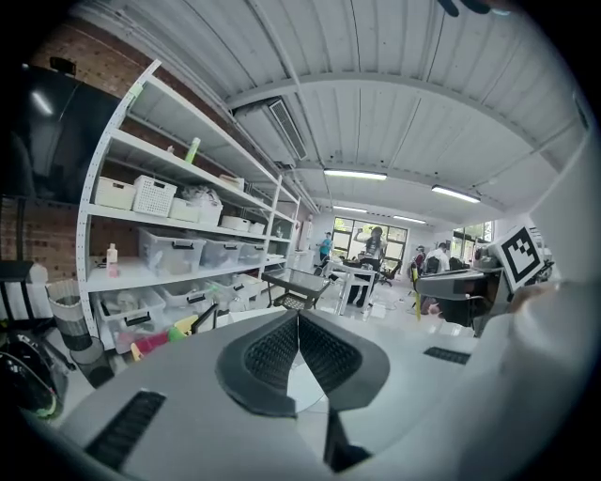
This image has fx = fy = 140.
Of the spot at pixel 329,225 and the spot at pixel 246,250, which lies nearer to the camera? the spot at pixel 246,250
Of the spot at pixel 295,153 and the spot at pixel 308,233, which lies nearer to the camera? the spot at pixel 295,153
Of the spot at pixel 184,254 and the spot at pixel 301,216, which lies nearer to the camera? the spot at pixel 184,254
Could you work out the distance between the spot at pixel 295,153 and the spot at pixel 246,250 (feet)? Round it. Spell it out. seven feet
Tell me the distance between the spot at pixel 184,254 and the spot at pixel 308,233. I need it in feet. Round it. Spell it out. fifteen feet
